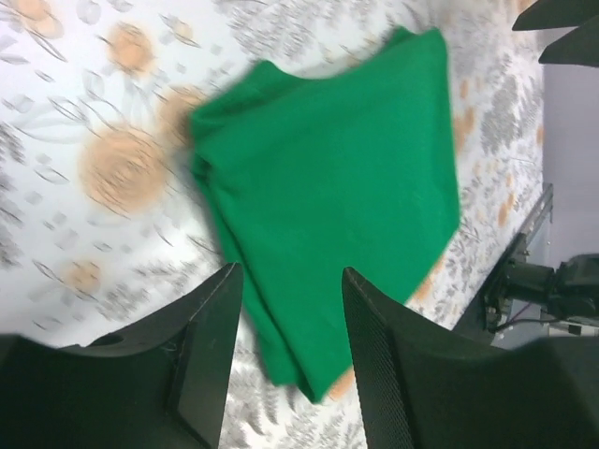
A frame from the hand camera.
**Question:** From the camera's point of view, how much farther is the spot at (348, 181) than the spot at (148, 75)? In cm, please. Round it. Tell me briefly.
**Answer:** Just about 8 cm.

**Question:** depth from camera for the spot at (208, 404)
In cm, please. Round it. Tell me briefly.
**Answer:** It's roughly 9 cm from the lens.

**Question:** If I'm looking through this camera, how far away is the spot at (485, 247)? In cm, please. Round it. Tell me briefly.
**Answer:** I'd say 53 cm.

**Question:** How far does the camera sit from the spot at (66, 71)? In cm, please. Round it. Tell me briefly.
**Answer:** Roughly 15 cm from the viewpoint.

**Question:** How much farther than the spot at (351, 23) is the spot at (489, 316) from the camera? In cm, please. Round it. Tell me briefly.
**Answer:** It's 29 cm deeper.

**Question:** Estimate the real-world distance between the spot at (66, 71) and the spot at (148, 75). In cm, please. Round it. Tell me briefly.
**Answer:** roughly 3 cm

